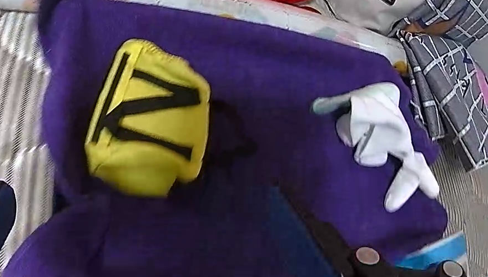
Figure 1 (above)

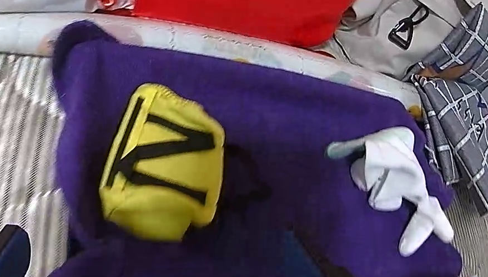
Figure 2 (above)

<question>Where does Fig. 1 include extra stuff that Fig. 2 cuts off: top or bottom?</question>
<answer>bottom</answer>
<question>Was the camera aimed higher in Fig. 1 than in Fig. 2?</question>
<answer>no</answer>
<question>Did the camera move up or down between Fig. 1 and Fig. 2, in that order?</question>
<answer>up</answer>
